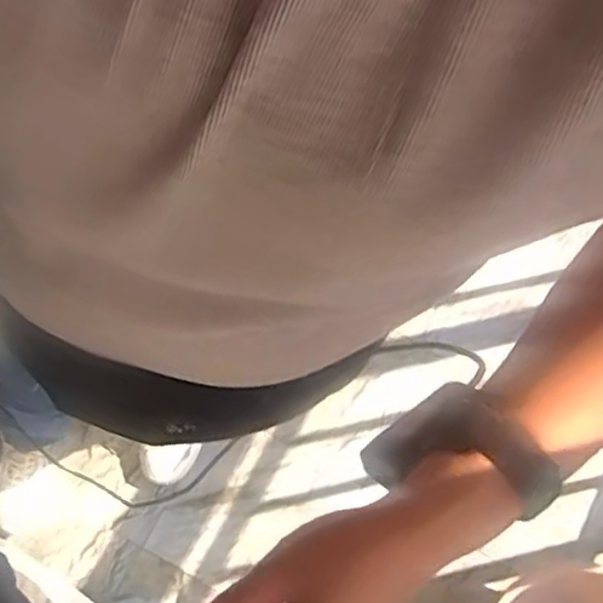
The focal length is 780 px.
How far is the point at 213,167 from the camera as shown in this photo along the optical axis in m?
0.25

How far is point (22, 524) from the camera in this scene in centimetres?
126.7

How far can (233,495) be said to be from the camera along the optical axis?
138.3cm

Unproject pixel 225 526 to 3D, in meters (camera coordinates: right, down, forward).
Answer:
(-0.138, 0.399, 1.362)

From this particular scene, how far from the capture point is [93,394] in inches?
20.32

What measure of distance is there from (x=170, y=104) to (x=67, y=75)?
0.103 ft

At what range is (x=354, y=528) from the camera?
0.38 meters

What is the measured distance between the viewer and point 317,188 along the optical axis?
0.24 m

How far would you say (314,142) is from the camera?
23.1cm

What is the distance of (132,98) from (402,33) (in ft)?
0.26

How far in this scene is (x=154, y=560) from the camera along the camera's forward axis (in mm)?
1323

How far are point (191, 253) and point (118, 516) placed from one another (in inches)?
45.84

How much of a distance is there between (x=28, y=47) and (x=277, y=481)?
1248mm

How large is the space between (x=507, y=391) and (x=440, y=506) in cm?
7.0

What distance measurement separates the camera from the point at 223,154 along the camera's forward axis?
0.800 ft

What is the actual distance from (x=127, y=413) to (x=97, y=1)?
35.2cm

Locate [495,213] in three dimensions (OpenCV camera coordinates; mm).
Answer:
(51, -24, 231)

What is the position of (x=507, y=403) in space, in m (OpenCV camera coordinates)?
(0.095, 0.050, 0.394)
